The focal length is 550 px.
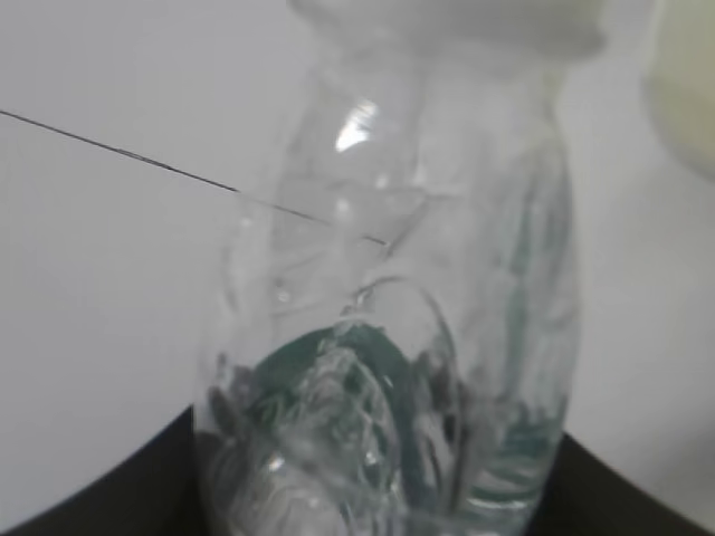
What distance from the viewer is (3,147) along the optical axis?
0.271 metres

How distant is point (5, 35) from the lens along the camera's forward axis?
0.267 m

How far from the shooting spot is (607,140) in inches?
10.61

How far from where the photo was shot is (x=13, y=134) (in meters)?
0.271

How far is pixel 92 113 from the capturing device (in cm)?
27.0

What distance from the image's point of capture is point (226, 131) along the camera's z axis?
0.275 metres

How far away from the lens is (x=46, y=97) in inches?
10.65

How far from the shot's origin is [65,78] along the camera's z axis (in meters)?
0.270

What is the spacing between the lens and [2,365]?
0.928ft
